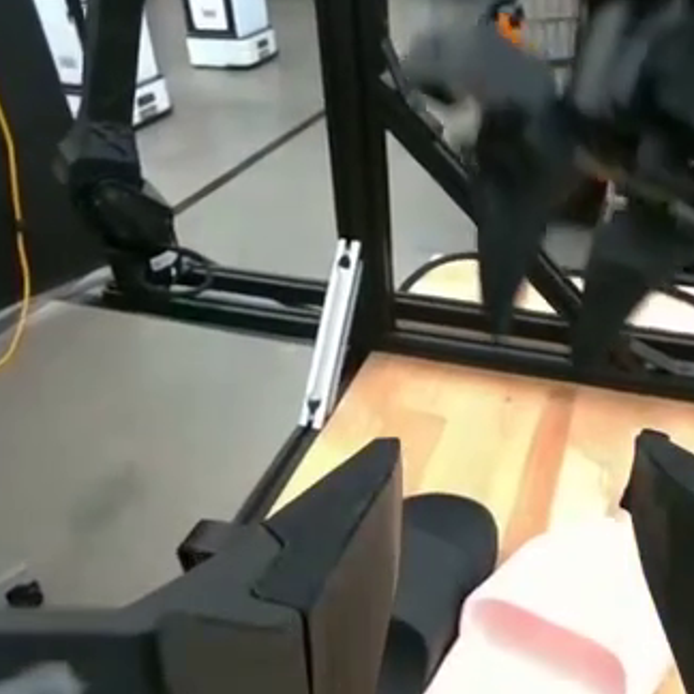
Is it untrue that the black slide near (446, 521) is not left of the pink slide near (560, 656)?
Yes.
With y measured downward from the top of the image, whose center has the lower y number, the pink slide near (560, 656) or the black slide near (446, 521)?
The black slide.
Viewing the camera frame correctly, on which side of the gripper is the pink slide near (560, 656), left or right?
Right.
